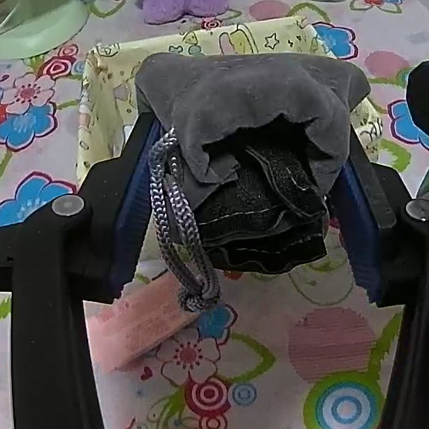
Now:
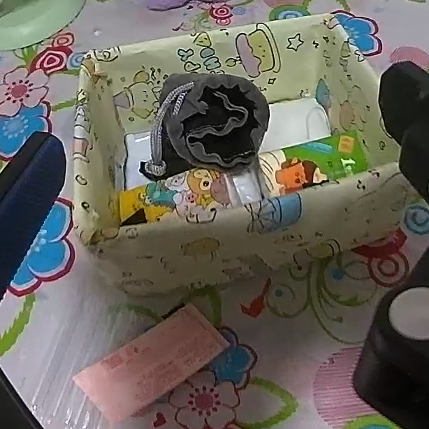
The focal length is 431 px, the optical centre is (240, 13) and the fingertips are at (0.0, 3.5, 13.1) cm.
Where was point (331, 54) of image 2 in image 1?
[304, 52]
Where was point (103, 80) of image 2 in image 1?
[104, 72]
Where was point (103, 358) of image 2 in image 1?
[97, 312]
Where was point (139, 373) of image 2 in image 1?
[129, 326]
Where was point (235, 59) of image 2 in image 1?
[219, 55]
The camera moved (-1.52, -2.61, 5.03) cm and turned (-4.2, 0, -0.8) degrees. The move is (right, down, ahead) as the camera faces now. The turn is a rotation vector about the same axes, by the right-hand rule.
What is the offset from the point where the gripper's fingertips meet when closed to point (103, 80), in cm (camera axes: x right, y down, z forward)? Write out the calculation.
Match in image 1: (104, 72)
Lens distortion: small
Without the rotation = (104, 72) rotated by (4.2, 0, 0.8) degrees = (104, 38)
Disparity in y = 38 − 80 = -42 px
Pixels from centre = 38 − 13 = 25 px
Depth = (focal length × move down − pixels from centre × move ahead) ÷ disparity = (431 × (-2.61) − 25 × 5.03) ÷ (-42) = (-1124.91 − 125.75) ÷ (-42) = -1250.66 ÷ (-42) = 29.8 cm
Right of the camera ≈ -9.9 cm
Down from the camera ≈ 4.8 cm
Offset = (right, down, depth) − fingertips = (-9.9, 4.8, 29.8) − (0.0, 3.5, 13.1) = (-9.9, 1.3, 16.7) cm
Is that point where the fingertips would close? no
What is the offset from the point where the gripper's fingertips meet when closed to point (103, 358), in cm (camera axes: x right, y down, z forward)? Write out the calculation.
Match in image 1: (97, 312)
Lens distortion: too large to triangulate
Depth ≈ 18.3 cm
Right of the camera ≈ -8.1 cm
Down from the camera ≈ 20.3 cm
Offset = (right, down, depth) − fingertips = (-8.1, 20.3, 18.3) − (0.0, 3.5, 13.1) = (-8.1, 16.8, 5.2) cm
Is that point where the fingertips would close? no
